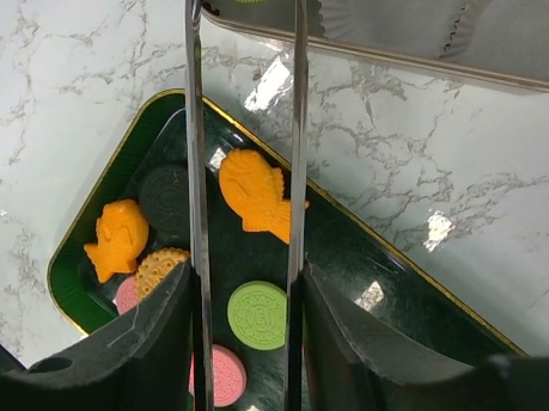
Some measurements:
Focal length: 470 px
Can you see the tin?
Yes.
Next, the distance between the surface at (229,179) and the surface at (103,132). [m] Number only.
0.101
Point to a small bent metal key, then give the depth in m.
Not in the image.
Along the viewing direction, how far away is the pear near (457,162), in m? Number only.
No pear in this image.
